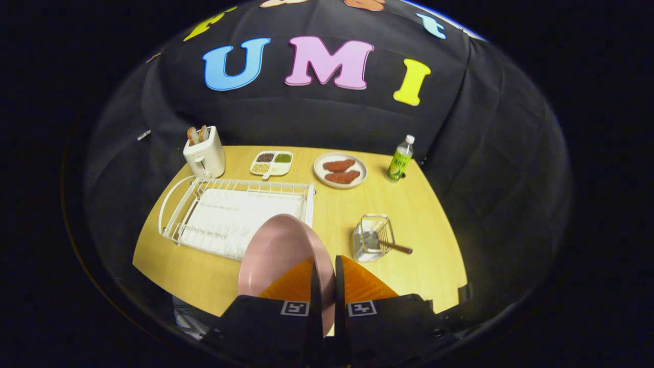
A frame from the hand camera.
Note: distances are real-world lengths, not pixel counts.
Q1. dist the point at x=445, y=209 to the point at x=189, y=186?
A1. 136.2 centimeters

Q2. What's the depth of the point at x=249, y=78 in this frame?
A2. It's 48.6 centimeters away.

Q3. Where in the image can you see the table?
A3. x=434, y=214

